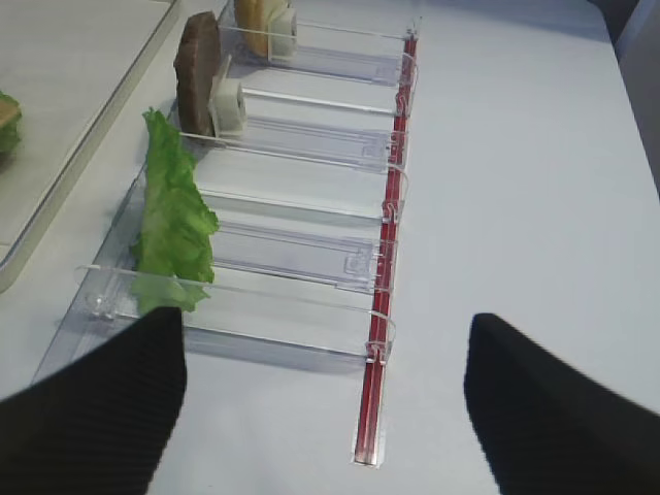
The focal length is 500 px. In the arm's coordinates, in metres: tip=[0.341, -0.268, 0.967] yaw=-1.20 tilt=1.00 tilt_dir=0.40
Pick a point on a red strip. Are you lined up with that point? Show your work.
Red strip: pixel (387, 258)
Where the gripper would land, going straight down: (339, 471)
Error right in the picture ≈ 0.033 m
Error up in the picture ≈ 0.133 m
Picture right, in the arm's axes = (cos(yaw), sin(yaw)) = (cos(-1.20), sin(-1.20)) = (0.362, -0.932)
Picture up, in the arm's axes = (-sin(yaw), cos(yaw)) = (0.932, 0.362)
Move = error right × picture right + error up × picture up = 0.033 × (0.362, -0.932) + 0.133 × (0.932, 0.362) = (0.136, 0.017) m
Target = tip + move = (0.341, -0.268) + (0.136, 0.017) = (0.477, -0.251) m
Distance to move = √(0.136² + 0.017²) = 0.137 m
Lined up (within 0.02 m)? 0.137 ≥ 0.02, so no
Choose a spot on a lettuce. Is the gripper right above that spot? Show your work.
Lettuce: pixel (174, 218)
Where the gripper would land, going straight down: (339, 471)
Error right in the picture ≈ -0.086 m
Error up in the picture ≈ 0.108 m
Picture right, in the arm's axes = (cos(yaw), sin(yaw)) = (cos(-1.20), sin(-1.20)) = (0.362, -0.932)
Picture up, in the arm's axes = (-sin(yaw), cos(yaw)) = (0.932, 0.362)
Move = error right × picture right + error up × picture up = -0.086 × (0.362, -0.932) + 0.108 × (0.932, 0.362) = (0.070, 0.119) m
Target = tip + move = (0.341, -0.268) + (0.070, 0.119) = (0.411, -0.149) m
Distance to move = √(0.070² + 0.119²) = 0.138 m
Lined up (within 0.02 m)? 0.138 ≥ 0.02, so no
